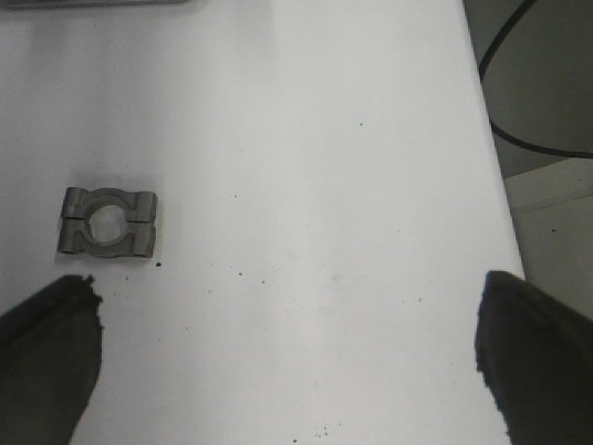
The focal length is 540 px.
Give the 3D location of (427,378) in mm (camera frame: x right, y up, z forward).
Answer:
(71, -84, 305)

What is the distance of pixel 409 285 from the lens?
1.045ft

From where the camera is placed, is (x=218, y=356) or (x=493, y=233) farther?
(x=493, y=233)

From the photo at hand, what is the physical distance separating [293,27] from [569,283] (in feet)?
1.621

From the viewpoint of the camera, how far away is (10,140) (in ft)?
1.096

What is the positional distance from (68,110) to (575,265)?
598mm

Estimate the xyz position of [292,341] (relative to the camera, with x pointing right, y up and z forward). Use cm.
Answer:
(-0.2, -6.6, 30.8)

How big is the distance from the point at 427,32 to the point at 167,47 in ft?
0.577

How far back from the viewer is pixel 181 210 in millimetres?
325

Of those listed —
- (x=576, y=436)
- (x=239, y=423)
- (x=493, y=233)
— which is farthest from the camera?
(x=493, y=233)

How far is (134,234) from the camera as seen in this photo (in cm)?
30.8

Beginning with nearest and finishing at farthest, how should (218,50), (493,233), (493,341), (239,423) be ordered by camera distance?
(493,341) < (239,423) < (493,233) < (218,50)

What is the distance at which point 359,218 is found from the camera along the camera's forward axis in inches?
12.91

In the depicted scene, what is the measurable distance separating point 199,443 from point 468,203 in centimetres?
20.4

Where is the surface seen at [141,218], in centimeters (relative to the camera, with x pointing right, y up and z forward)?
(-8.9, 0.2, 31.0)

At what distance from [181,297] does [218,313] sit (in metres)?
0.023

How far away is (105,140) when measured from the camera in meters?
0.336

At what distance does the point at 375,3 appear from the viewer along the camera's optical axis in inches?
14.54

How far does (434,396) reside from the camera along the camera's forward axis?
303 mm

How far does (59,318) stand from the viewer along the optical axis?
8.7 centimetres

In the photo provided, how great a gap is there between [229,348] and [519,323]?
23.1 centimetres

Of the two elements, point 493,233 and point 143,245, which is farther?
point 493,233

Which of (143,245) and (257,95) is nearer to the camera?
(143,245)
